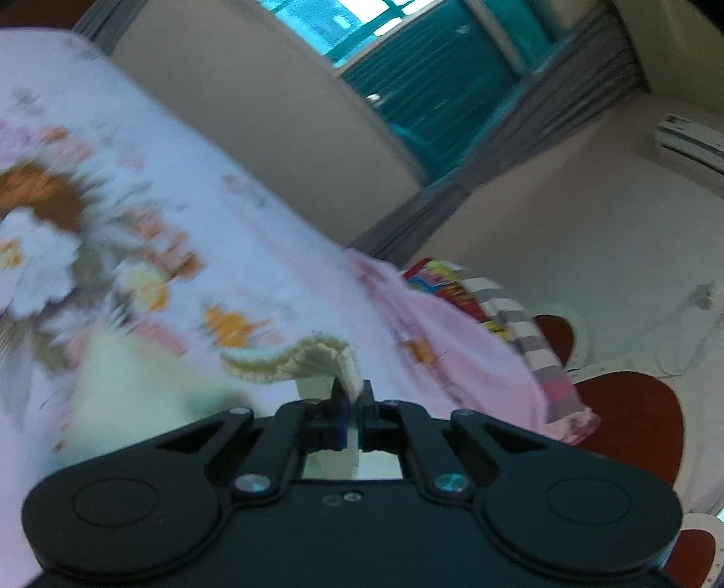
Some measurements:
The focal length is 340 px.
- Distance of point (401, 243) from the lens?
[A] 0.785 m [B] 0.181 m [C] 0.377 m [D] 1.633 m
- D
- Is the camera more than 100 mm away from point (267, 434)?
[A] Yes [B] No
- B
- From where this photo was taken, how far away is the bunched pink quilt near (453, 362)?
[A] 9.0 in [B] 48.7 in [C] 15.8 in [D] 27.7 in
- D
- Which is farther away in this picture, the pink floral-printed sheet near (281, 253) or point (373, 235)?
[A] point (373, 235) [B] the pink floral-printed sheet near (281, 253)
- A
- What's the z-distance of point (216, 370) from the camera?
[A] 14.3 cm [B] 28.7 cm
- B
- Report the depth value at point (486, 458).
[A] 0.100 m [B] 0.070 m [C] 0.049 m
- B
